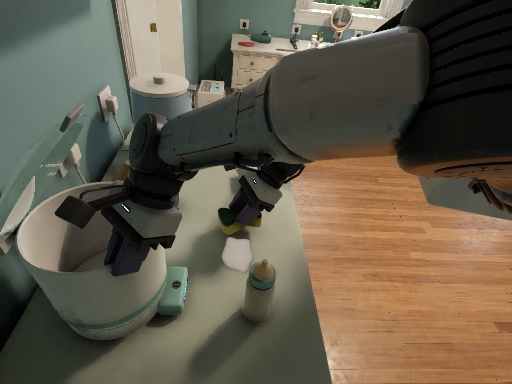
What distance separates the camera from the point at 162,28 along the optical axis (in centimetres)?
198.5

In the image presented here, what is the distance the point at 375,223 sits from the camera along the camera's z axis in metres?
2.13

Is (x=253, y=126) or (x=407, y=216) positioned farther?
(x=407, y=216)

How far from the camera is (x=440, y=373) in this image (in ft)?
4.55

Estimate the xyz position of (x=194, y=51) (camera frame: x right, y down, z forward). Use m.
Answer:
(-0.583, -1.331, 2.867)

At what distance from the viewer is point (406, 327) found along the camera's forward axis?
5.071 ft

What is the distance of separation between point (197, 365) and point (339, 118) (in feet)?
1.62

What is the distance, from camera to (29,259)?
435mm

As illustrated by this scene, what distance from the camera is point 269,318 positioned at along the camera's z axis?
0.58 m

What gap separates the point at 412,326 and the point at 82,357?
5.159ft

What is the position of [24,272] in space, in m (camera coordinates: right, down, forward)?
(-0.448, 0.156, 0.585)

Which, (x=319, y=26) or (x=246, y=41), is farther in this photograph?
(x=319, y=26)

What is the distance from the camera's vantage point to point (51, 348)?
505mm

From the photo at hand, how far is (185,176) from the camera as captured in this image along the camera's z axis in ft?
1.25

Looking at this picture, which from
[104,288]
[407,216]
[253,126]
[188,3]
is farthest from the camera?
[188,3]

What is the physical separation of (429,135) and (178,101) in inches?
30.21

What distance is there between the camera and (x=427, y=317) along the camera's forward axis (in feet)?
5.25

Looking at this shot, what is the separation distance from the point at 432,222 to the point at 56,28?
238.2 cm

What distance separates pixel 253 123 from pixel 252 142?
0.046 ft

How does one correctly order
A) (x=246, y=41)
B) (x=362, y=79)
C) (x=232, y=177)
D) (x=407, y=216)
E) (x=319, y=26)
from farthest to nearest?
(x=319, y=26) > (x=246, y=41) > (x=407, y=216) > (x=232, y=177) > (x=362, y=79)

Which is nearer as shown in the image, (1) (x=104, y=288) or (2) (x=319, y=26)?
(1) (x=104, y=288)

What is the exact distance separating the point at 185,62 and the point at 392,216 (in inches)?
77.36

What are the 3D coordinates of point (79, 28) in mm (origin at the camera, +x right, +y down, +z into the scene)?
(-434, -402, 745)
